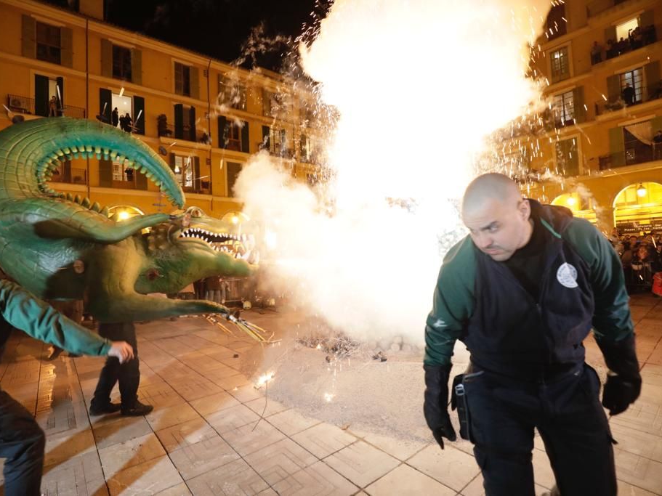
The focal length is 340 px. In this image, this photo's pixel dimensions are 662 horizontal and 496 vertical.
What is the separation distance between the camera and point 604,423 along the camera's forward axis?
181 cm

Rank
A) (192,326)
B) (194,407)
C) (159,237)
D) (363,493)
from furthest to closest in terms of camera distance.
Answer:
(192,326)
(194,407)
(159,237)
(363,493)

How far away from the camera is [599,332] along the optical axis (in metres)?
2.03

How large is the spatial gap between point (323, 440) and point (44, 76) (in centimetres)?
2439

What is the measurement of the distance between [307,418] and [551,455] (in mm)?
2476

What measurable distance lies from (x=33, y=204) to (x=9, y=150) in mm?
558

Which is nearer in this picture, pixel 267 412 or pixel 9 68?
pixel 267 412

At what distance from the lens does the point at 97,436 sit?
11.4 feet

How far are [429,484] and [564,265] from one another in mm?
1976

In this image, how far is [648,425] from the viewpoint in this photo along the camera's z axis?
135 inches

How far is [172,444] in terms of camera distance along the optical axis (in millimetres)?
3291

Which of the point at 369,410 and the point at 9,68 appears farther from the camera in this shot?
the point at 9,68

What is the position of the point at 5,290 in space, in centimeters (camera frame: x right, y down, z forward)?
(-205, 26, 205)

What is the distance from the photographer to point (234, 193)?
24614 millimetres

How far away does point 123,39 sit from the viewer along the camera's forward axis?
20.6 metres

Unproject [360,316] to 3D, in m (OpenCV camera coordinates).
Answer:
(0.56, 1.38, 6.84)

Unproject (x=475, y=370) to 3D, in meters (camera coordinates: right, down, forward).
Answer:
(0.82, 0.69, 1.98)

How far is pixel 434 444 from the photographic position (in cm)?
320

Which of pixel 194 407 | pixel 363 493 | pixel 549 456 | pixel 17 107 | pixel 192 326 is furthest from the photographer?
pixel 17 107

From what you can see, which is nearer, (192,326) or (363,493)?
(363,493)

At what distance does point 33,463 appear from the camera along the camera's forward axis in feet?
6.83

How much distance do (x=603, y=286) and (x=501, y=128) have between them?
26.8 metres

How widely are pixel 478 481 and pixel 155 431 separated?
3.11 m
